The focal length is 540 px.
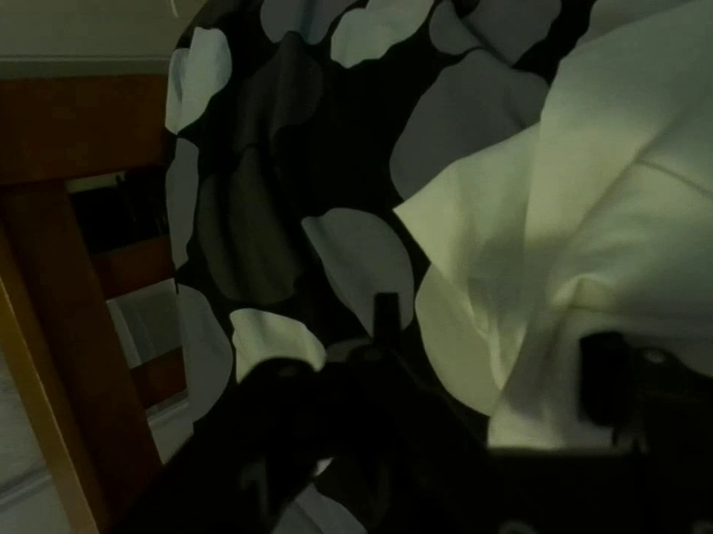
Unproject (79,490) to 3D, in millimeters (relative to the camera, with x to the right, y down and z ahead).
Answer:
(-213, 173, 428)

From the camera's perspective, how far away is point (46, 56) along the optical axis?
126.9 centimetres

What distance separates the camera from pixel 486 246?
8.60 inches

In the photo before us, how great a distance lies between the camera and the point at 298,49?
0.44 m

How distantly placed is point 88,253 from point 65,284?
31mm

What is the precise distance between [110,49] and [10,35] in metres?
0.21

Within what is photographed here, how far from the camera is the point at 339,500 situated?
351 millimetres

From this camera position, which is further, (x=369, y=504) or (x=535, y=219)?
(x=369, y=504)

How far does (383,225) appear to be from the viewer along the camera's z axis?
0.33 meters

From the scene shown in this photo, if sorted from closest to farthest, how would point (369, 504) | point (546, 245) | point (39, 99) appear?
point (546, 245) → point (369, 504) → point (39, 99)

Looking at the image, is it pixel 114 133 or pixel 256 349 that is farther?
pixel 114 133

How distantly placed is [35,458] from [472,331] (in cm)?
148.0

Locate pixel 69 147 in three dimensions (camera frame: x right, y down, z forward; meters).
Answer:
(-0.226, -0.094, 0.440)

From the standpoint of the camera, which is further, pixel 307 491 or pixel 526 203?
pixel 307 491

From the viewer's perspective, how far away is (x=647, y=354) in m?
0.12

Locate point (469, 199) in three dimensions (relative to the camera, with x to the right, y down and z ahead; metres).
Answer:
(0.048, -0.029, 0.227)

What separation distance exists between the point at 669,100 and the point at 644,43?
28mm

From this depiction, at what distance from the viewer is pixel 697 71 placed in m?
0.20

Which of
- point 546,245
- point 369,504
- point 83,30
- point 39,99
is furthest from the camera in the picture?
point 83,30

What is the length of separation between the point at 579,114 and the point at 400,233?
12.8 cm

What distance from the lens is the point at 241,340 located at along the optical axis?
1.250 feet

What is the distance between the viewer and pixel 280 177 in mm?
388

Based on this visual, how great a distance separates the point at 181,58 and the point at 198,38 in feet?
0.08
